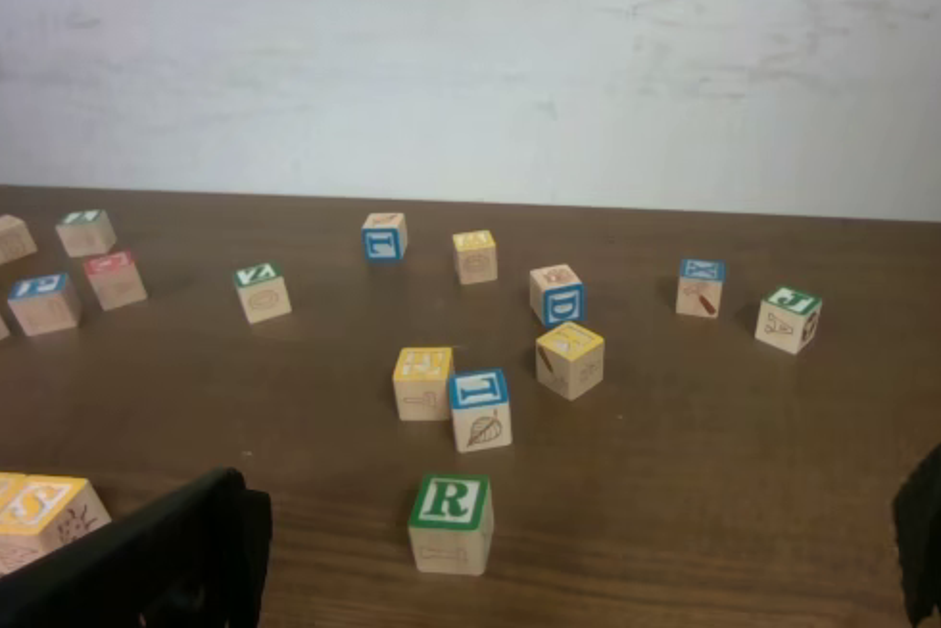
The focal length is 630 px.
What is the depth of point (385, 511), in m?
0.30
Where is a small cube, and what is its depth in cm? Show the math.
Location: (788, 314)
Opposite edges: (778, 346), (797, 290)
Size in pixels = √((797 - 778)² + (346 - 290)²) = 59 px
Physical size ≈ 4.0 cm
Distance = focal length · physical size / size in pixels = 630 · 4.0 / 59 = 42.7 cm
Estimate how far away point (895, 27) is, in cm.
51.5
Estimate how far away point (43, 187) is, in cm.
69.1
